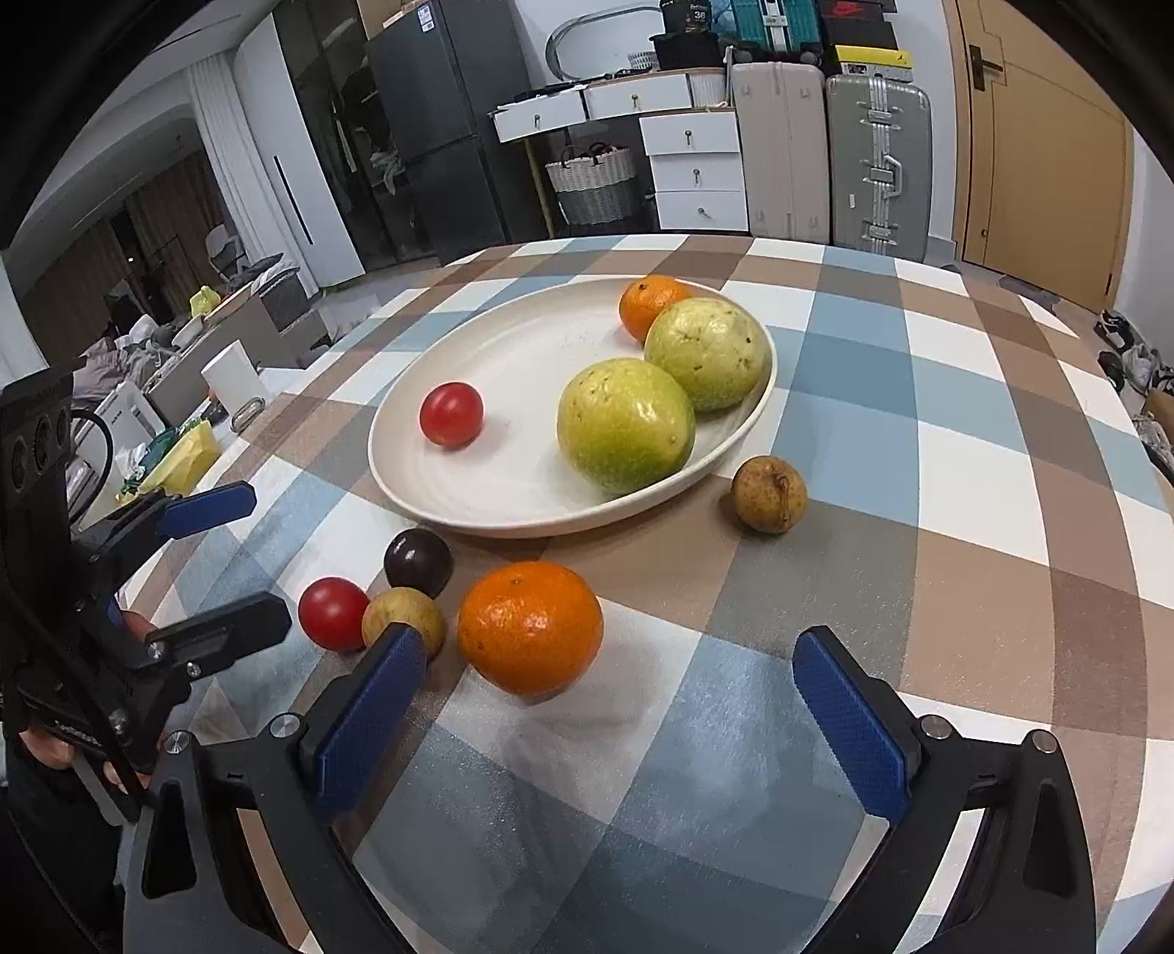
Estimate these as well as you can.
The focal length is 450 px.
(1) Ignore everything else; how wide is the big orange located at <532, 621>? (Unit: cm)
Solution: 3.4 cm
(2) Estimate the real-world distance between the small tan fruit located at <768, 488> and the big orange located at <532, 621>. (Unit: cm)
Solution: 7.4 cm
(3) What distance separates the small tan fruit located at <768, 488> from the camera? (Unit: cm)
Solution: 12.2 cm
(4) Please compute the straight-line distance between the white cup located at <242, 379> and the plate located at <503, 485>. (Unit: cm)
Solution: 62.6 cm
